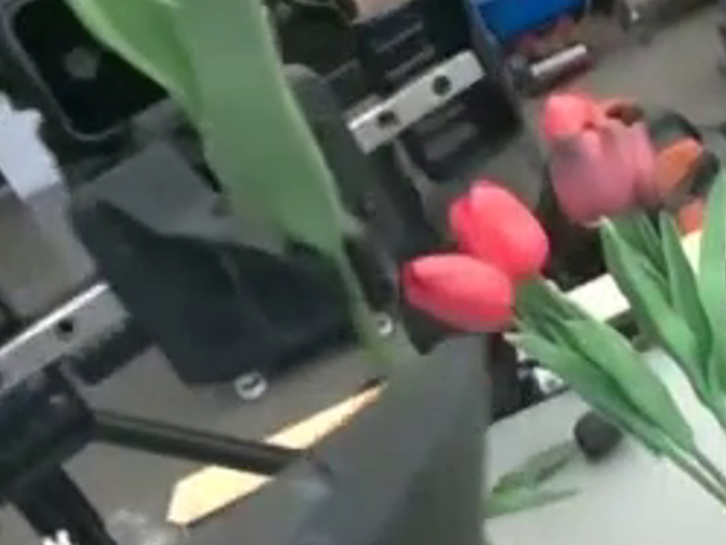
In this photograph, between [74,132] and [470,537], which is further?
[74,132]

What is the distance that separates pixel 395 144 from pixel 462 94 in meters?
0.029

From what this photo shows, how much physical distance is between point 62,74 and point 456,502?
212mm

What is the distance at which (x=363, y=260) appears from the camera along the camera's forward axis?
0.641 feet

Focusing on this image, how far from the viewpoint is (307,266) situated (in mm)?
206

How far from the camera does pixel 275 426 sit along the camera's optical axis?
2.849 m

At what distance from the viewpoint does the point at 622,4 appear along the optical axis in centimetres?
402.4

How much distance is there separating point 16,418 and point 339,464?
199 millimetres

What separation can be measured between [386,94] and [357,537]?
0.213 m

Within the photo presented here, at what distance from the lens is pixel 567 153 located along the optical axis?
41.7 centimetres

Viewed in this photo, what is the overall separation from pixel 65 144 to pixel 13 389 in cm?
6.6

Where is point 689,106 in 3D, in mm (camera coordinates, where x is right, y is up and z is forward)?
(1169, 594, 3198)

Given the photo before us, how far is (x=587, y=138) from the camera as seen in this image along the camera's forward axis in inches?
16.51

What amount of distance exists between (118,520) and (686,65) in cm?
328.9

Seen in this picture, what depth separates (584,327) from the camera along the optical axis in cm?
40.4

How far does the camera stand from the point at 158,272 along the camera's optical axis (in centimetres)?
23.4

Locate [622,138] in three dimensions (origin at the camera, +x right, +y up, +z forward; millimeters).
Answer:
(124, 64, 432)

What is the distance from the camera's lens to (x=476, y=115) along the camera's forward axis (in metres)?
0.288

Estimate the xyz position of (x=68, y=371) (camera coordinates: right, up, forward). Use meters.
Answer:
(-0.073, -0.025, 0.262)
